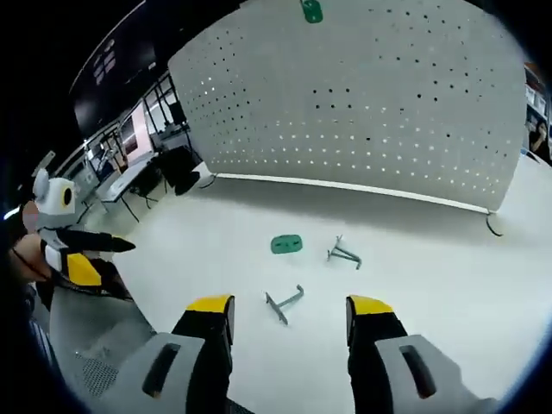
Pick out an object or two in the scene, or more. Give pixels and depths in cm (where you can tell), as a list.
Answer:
- pegboard (363, 103): 20.9 cm
- white table (448, 285)

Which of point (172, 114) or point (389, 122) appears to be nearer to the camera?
point (389, 122)

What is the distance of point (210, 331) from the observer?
64 millimetres

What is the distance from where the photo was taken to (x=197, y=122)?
37.5 centimetres

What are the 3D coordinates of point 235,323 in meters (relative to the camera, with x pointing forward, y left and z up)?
(0.185, 0.062, -0.134)

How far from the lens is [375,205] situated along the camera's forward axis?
0.277 m

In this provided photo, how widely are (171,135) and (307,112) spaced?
9.852ft

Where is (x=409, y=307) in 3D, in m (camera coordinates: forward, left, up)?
(0.150, -0.137, -0.107)

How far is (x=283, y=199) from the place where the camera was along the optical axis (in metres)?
0.343

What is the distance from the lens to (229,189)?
0.419 m

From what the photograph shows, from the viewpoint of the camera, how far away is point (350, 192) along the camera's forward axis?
31.5 centimetres

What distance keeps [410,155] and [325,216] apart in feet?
0.561

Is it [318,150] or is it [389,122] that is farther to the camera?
[318,150]

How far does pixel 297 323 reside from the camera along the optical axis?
0.174 m

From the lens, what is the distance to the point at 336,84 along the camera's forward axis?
8.10 inches

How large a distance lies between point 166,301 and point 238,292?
0.439 ft

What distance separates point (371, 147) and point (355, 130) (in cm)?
3.5

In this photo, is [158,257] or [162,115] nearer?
[158,257]
